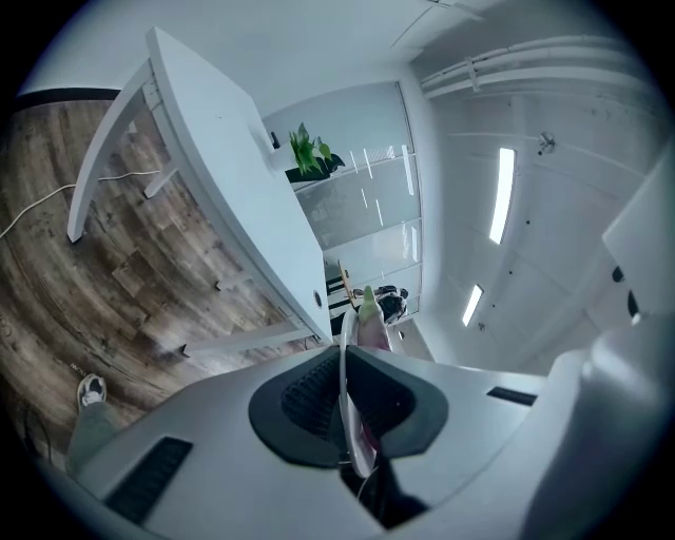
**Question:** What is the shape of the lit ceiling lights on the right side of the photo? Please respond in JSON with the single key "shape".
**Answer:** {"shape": "rectangular"}

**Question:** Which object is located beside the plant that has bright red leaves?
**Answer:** The plant's leaves are green, not red.

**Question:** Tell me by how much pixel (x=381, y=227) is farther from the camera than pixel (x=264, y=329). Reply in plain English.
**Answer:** Along the optical axis, pixel (x=381, y=227) lies beyond pixel (x=264, y=329) by 2.15 metres.

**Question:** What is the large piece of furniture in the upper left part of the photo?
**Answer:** It is a white table.

